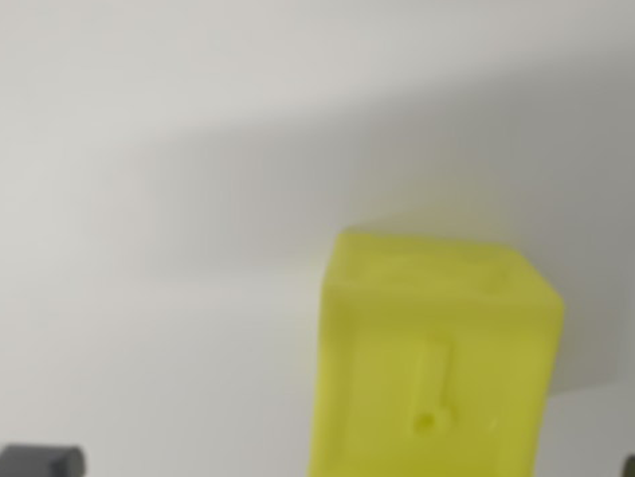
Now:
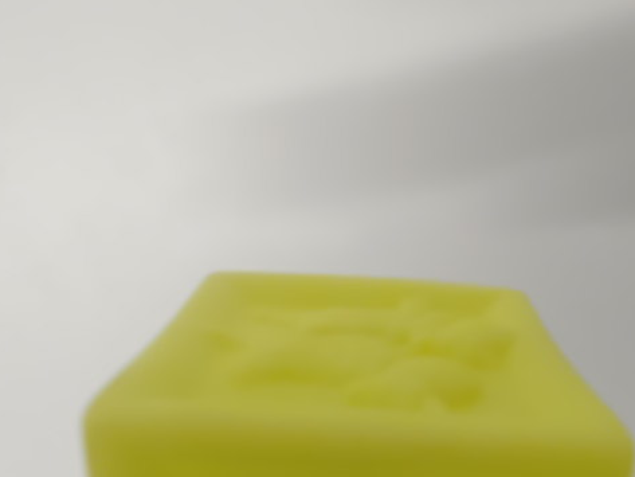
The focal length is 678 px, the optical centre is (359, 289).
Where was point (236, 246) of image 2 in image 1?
[245, 333]
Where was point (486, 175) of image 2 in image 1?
[586, 252]
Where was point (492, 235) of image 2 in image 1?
[587, 330]
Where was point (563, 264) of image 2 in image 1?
out of view
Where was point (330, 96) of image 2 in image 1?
[381, 140]
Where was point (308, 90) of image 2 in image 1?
[350, 132]
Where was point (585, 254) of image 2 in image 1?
out of view
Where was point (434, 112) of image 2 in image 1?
[521, 166]
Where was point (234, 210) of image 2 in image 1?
[243, 287]
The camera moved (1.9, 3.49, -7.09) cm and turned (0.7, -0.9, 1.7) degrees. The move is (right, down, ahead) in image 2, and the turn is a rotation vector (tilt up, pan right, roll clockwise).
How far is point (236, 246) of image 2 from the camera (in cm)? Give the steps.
Same point in image 1: (245, 333)
Lens distortion: small
Without the rotation = (245, 333) rotated by (-0.7, 0.9, -1.7) degrees = (257, 344)
Disparity in y = 344 - 246 = 98 px
Pixels from centre = 344 - 289 = 55 px
Depth = (focal length · move down - pixels from centre · move ahead) / disparity = (678 · 3.49 - 55 · (-7.09)) / 98 = (2366.22 - (-389.95)) / 98 = 2756.17 / 98 = 28.1 cm
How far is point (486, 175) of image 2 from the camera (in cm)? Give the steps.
Same point in image 1: (586, 252)
Lens distortion: small
Without the rotation = (586, 252) rotated by (-0.7, 0.9, -1.7) degrees = (597, 253)
Disparity in x = 597 - 486 = 111 px
Pixels from centre = 597 - 359 = 238 px
Depth = (focal length · move right - pixels from centre · move ahead) / disparity = (678 · 1.9 - 238 · (-7.09)) / 111 = (1288.2 - (-1687.42)) / 111 = 2975.62 / 111 = 26.8 cm
